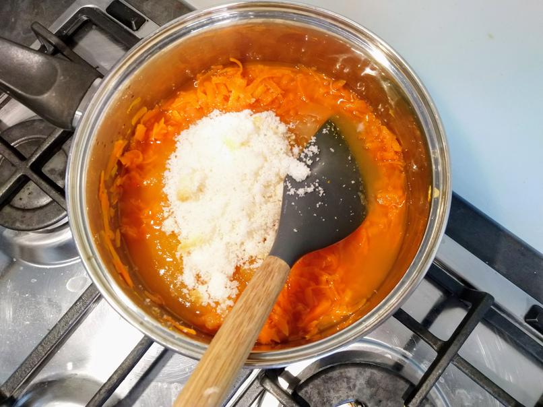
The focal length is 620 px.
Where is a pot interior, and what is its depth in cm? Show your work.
Position in the image: (252, 44)
Edge pixels: (83, 176), (406, 79)
Size in the image = √((406 − 83)² + (176 − 79)²) = 337 px
Actual size ≈ 19.0 cm
Depth = focal length × actual size / size in the image = 620 × 19.0 / 337 = 35.0 cm
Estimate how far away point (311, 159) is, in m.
0.35
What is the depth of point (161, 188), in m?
0.36
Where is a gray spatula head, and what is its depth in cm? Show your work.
Position in the image: (321, 198)
Edge pixels: (291, 265), (342, 137)
Size in the image = √((342 − 291)² + (265 − 137)²) = 138 px
Actual size ≈ 7.7 cm
Depth = focal length × actual size / size in the image = 620 × 7.7 / 138 = 34.6 cm
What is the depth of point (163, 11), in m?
0.40
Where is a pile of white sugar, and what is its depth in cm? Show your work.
Position in the image: (227, 197)
Edge pixels: (201, 302), (248, 111)
Size in the image = √((248 − 201)² + (302 − 111)²) = 197 px
Actual size ≈ 11.2 cm
Depth = focal length × actual size / size in the image = 620 × 11.2 / 197 = 35.2 cm
